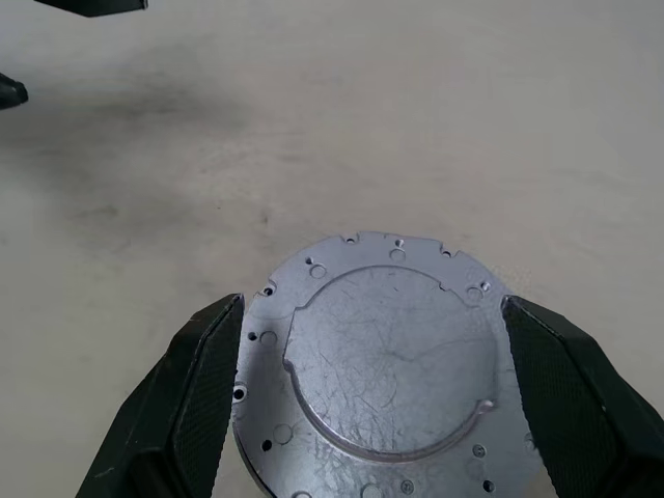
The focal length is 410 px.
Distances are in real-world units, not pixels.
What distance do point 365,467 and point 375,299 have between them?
0.130 feet

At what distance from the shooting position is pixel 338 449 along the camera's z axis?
8.9 cm

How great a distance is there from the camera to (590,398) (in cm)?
6.7

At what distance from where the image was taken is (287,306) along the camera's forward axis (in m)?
0.109

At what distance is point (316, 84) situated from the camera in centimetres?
25.1

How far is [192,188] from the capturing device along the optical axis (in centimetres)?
19.9

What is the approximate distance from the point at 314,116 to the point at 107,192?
0.116m

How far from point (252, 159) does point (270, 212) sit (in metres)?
0.038

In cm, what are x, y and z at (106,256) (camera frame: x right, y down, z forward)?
(-9.4, 0.4, 17.4)

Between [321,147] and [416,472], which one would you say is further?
[321,147]

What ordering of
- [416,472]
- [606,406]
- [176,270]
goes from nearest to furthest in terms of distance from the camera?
[606,406], [416,472], [176,270]

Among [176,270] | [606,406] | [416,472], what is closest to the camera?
[606,406]

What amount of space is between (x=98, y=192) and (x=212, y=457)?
16.3 cm

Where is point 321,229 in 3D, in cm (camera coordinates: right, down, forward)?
(-0.2, -0.8, 18.4)

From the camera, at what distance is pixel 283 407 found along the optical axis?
94 mm

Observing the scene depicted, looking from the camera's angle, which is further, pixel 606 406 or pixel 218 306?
pixel 218 306

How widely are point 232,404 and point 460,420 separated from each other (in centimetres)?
5.3

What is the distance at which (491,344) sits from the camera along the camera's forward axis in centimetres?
10.2

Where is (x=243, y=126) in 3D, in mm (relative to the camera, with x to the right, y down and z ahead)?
(-46, -68, 226)

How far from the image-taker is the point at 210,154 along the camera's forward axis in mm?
213

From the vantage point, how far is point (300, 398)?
3.72 inches

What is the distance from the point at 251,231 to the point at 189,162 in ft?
0.189
